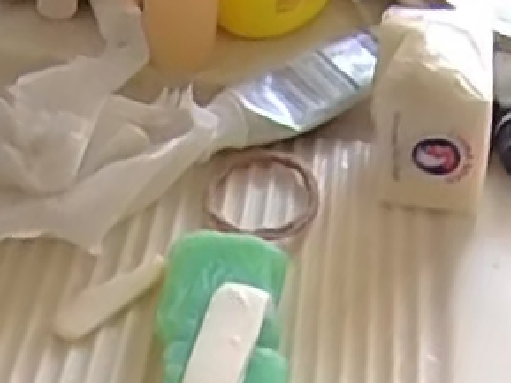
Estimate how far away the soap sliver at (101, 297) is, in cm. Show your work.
Edges: (55, 334), (163, 256)
Actual size ≈ 6.0 cm
Size in pixels = √((163 - 55)² + (334 - 256)²) = 133 px
Focal length ≈ 1010 px
Depth = focal length · actual size / size in pixels = 1010 · 6.0 / 133 = 45.6 cm
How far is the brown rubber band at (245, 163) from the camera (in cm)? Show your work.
Edges: (204, 198), (319, 198)
Actual size ≈ 5.7 cm
Size in pixels = 319 - 204 = 115 px
Depth = focal length · actual size / size in pixels = 1010 · 5.7 / 115 = 50.1 cm
